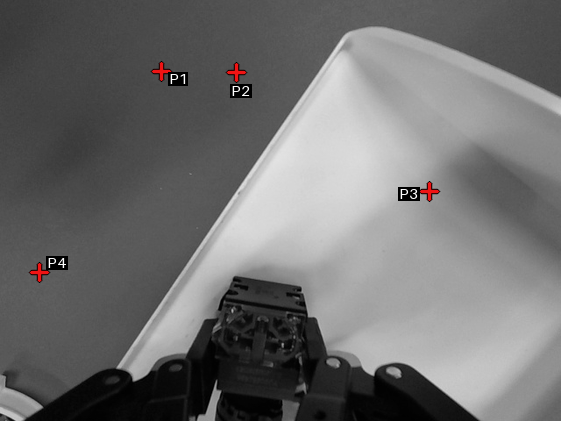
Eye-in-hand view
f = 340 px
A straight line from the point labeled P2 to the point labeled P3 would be 25.3 cm long.
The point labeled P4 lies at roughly 37.1 cm from the camera.
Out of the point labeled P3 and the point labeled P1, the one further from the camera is the point labeled P1.
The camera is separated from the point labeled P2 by 33.8 cm.
